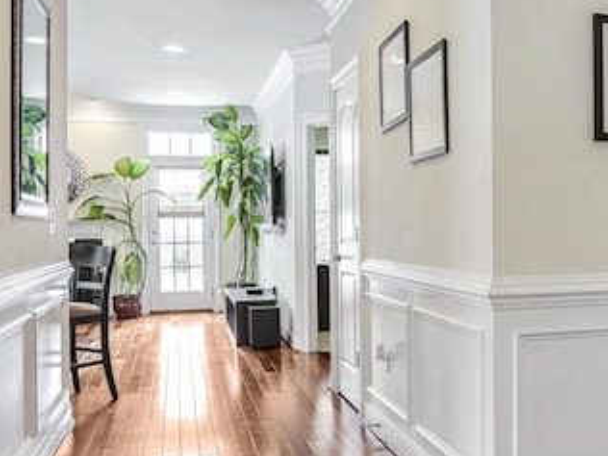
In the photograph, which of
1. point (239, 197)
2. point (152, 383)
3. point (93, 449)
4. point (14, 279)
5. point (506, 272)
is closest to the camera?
point (506, 272)

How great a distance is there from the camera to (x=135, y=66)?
7.09 meters

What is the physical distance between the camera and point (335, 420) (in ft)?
13.5

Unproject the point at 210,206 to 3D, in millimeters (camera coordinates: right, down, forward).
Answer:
(-1159, -272, 9401)

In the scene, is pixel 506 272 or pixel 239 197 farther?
pixel 239 197

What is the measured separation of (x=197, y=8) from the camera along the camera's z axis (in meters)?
5.15

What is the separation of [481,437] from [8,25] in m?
2.36

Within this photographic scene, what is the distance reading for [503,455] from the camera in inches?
93.6

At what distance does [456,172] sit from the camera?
2703 mm

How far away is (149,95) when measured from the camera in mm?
8610

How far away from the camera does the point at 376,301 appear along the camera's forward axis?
385 centimetres

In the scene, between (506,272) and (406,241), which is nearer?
(506,272)

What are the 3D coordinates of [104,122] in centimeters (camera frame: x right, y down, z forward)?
(-240, -130, 918)

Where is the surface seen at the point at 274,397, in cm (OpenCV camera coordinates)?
(-18, 109, 470)

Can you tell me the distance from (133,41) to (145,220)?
138 inches

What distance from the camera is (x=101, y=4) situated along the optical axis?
517 cm

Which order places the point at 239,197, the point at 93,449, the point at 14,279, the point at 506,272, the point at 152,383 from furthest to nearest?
the point at 239,197 → the point at 152,383 → the point at 93,449 → the point at 14,279 → the point at 506,272

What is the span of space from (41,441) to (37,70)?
1671 millimetres

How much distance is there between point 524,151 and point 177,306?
7.50 metres

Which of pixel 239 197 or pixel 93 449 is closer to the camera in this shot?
pixel 93 449

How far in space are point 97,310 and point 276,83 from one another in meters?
3.28

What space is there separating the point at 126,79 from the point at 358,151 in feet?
14.1

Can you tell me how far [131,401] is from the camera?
184 inches
